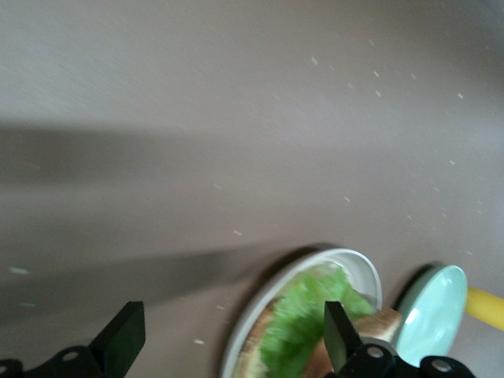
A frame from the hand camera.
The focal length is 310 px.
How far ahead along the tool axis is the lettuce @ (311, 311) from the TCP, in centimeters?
Roughly 9.7 centimeters.
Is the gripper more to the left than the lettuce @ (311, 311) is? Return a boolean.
True
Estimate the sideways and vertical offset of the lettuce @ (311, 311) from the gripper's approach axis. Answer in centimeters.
Right by 6.0 centimeters / down by 5.0 centimeters.
